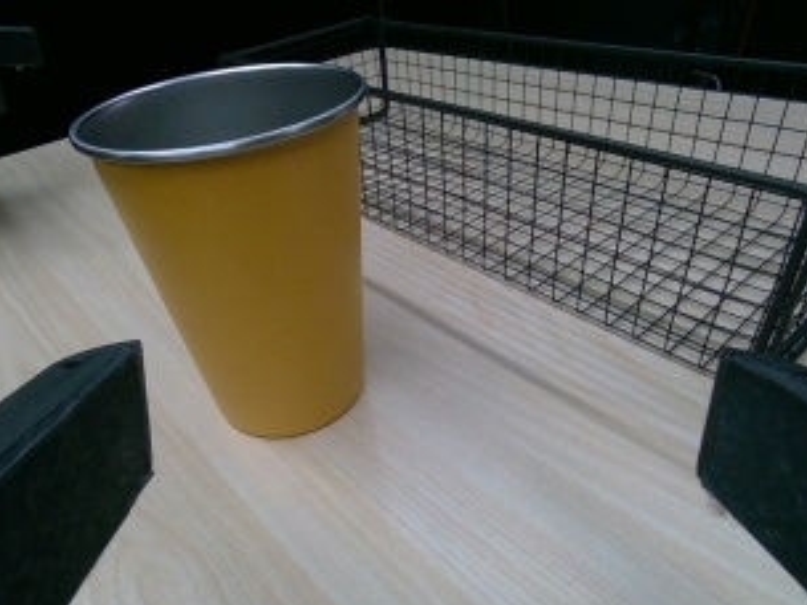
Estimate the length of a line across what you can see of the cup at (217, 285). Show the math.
Physical size ≈ 12.0 cm
Endpoints: (217, 70), (217, 407)
Size in pixels = 407 − 70 = 337 px
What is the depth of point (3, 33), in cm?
38.5
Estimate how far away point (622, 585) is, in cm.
15.5
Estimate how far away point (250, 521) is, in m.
0.183
